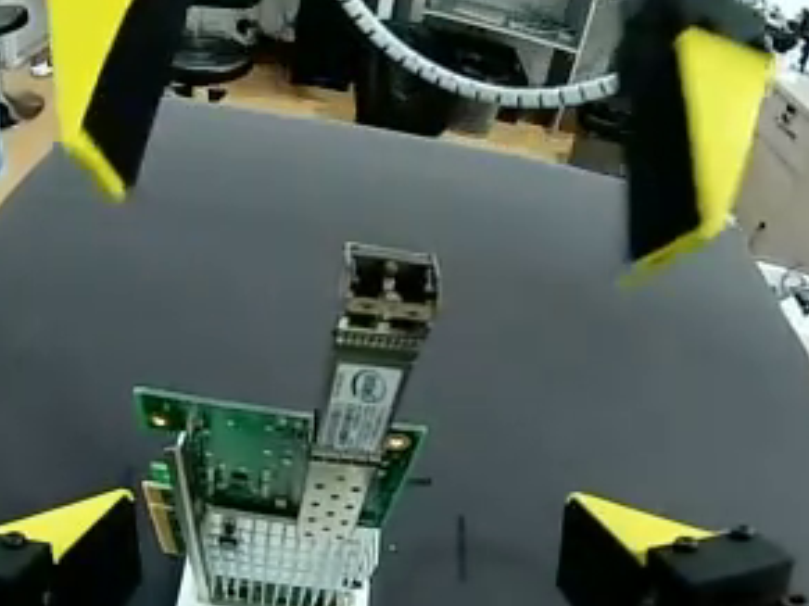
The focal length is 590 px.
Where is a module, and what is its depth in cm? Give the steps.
Location: (273, 498)
Edges: (138, 411), (423, 440)
Apparent span = sqrt((423 - 138)**2 + (440 - 411)**2) = 286 px
Real span ~ 6.8 cm
Depth = focal length * real span / apparent span = 590 * 6.8 / 286 = 14.0 cm
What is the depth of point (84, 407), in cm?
28.5
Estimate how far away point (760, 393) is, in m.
0.359
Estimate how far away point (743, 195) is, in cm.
167.1
